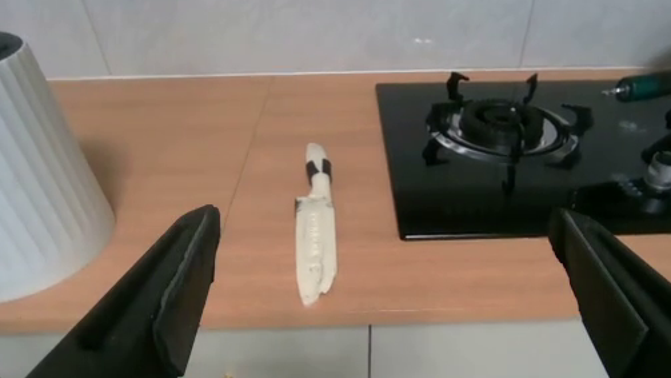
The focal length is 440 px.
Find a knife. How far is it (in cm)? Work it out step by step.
Position in the image: (315, 238)
Opposite edges: (295, 224), (335, 224)
Span in pixels = 335 - 295 = 40 px
Real span ≈ 4.3 cm
Distance from the camera = focal length × real span / span in pixels = 440 × 4.3 / 40 = 47.3 cm
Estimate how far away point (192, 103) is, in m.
0.710
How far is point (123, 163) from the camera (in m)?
0.572
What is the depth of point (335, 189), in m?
0.531
